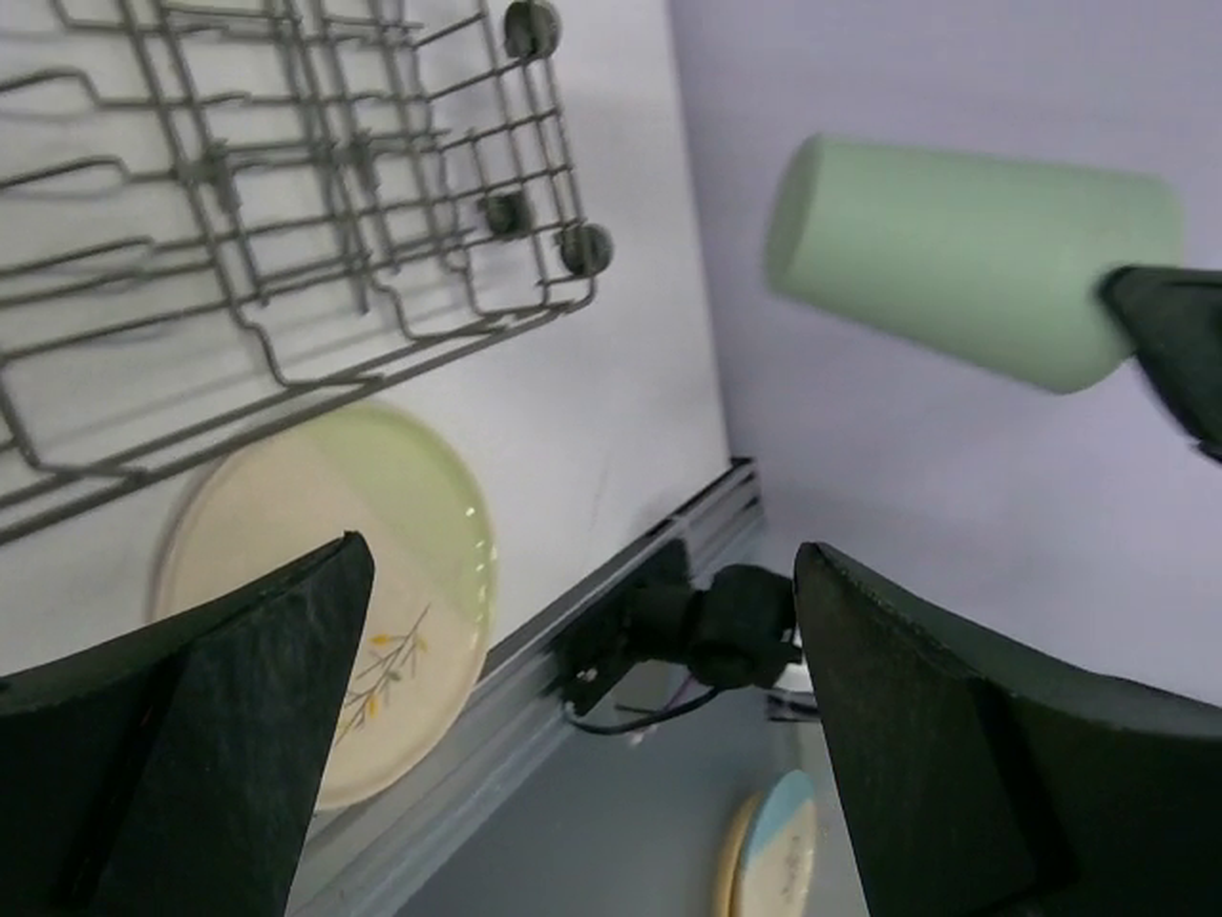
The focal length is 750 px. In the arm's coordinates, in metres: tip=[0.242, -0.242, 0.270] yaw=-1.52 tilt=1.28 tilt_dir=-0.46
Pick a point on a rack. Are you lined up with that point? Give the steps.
Rack: pixel (277, 209)
Where the gripper would land if it went straight down: (28, 538)
Offset right in the picture ≈ 0.087 m
Offset up in the picture ≈ 0.163 m
Picture right, in the arm's axes = (cos(yaw), sin(yaw)) = (cos(-1.52), sin(-1.52)) = (0.051, -0.999)
Picture up, in the arm's axes = (-sin(yaw), cos(yaw)) = (0.999, 0.051)
Move = offset right × picture right + offset up × picture up = 0.087 × (0.051, -0.999) + 0.163 × (0.999, 0.051) = (0.167, -0.079) m
Goal = tip + move = (0.242, -0.242) + (0.167, -0.079) = (0.409, -0.321) m
Length of the move = √(0.167² + (-0.079)²) = 0.185 m
Lined up (within 0.02 m)? 0.185 ≥ 0.02, so no
